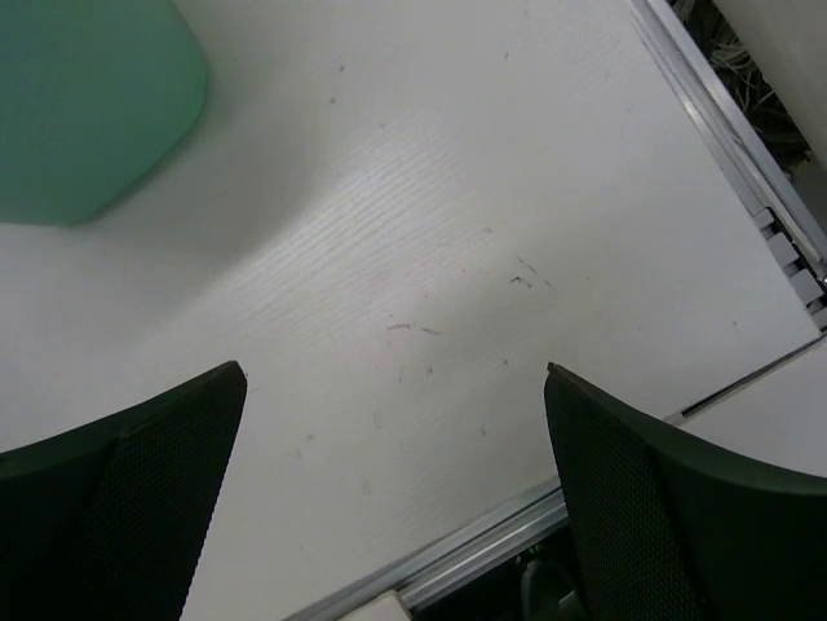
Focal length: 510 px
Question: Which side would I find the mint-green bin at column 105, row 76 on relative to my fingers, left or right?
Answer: left

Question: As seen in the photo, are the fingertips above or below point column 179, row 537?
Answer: above

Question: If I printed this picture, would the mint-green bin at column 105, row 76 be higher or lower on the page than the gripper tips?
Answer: higher

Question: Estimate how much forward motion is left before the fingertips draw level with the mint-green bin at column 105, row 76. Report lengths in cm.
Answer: 18.1

